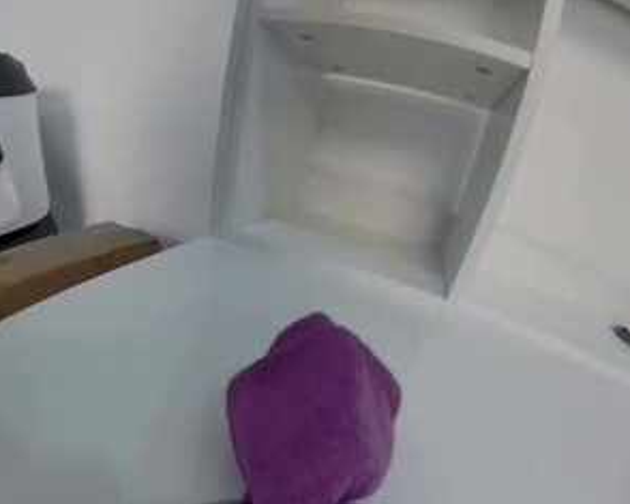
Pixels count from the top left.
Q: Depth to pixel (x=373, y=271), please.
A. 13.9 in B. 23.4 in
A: A
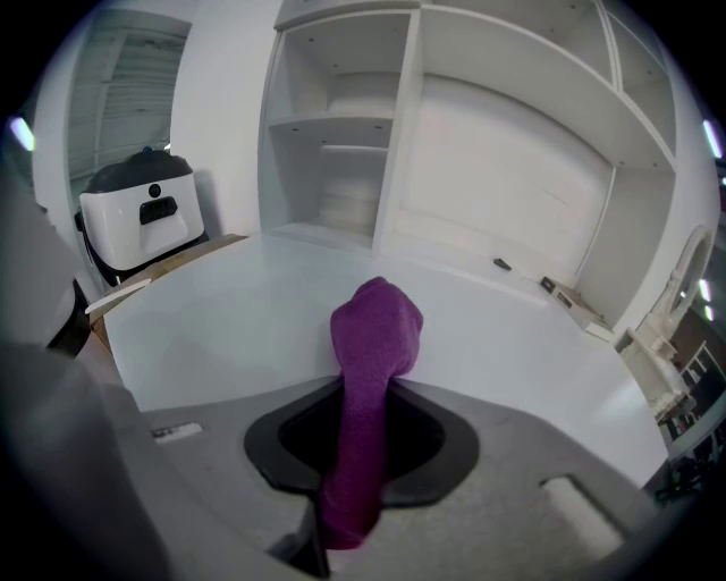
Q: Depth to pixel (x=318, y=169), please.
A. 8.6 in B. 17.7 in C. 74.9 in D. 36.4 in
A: B
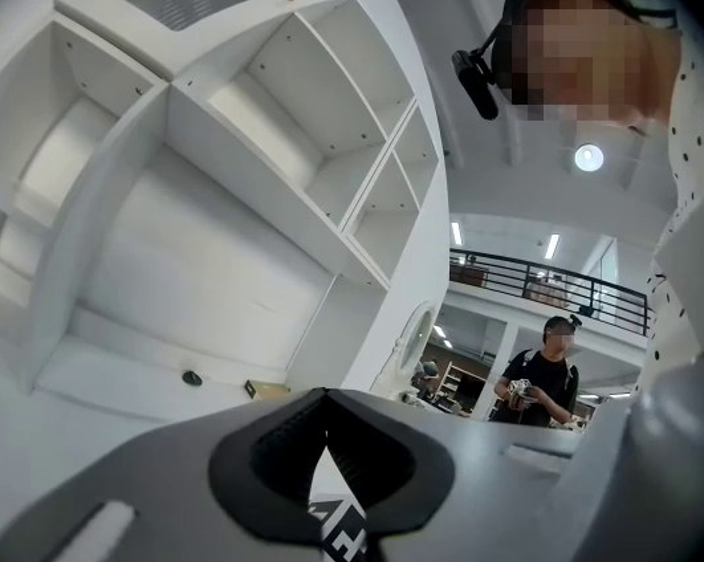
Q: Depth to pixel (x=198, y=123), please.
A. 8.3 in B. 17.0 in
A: A
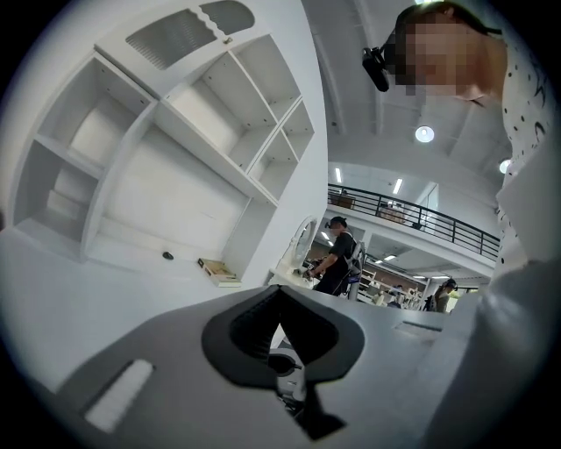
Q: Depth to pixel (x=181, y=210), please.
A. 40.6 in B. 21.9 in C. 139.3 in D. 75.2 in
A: B
